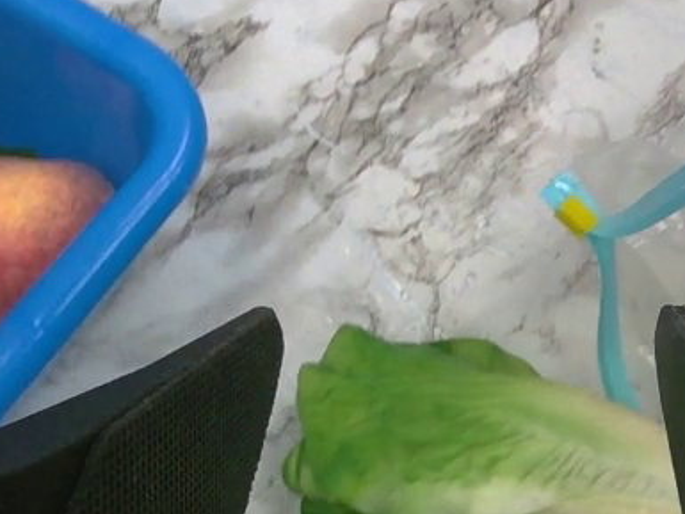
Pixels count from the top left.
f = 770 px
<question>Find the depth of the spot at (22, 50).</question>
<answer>Approximately 12in</answer>
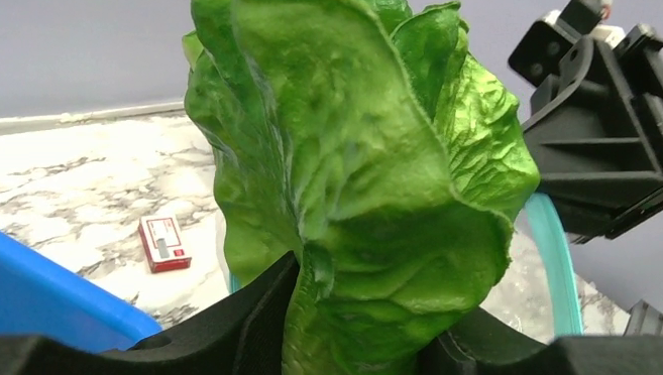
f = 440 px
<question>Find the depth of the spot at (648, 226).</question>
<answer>Approximately 26in</answer>
